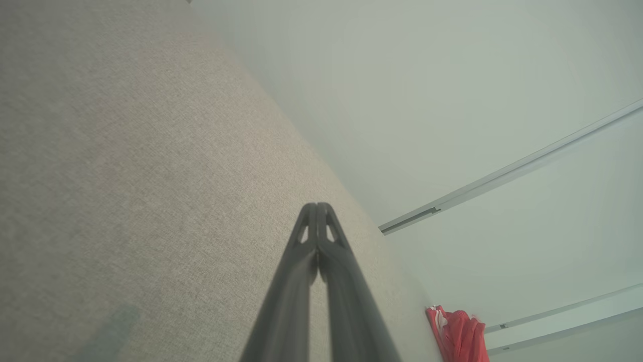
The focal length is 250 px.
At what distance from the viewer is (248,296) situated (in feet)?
0.665

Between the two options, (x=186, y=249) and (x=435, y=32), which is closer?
(x=186, y=249)

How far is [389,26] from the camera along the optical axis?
2.091 feet

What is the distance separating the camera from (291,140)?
41.3cm

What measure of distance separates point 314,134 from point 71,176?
27.85 inches

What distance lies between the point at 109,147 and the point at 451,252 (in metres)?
1.193

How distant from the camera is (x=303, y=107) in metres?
0.765

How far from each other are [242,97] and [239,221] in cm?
20.3

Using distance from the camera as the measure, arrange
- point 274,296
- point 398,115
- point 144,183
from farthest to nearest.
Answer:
point 398,115 → point 144,183 → point 274,296

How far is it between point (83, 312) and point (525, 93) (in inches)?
38.66

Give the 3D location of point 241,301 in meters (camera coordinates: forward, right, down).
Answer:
(0.196, -0.064, 0.086)

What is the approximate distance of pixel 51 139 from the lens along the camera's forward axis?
138 millimetres

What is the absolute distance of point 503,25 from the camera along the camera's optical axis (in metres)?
0.603

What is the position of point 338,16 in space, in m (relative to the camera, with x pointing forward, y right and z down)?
(0.632, 0.044, -0.459)

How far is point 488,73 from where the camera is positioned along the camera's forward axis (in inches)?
26.72

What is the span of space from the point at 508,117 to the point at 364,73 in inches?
18.42

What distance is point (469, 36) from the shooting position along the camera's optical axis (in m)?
0.634

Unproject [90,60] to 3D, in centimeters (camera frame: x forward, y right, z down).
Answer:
(18.0, -17.7, -10.2)

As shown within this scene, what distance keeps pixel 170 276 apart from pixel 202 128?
5.74 inches

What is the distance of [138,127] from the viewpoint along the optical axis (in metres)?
0.187

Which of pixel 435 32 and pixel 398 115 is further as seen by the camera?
pixel 398 115

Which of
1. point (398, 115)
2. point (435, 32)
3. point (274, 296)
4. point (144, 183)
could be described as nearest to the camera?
point (274, 296)
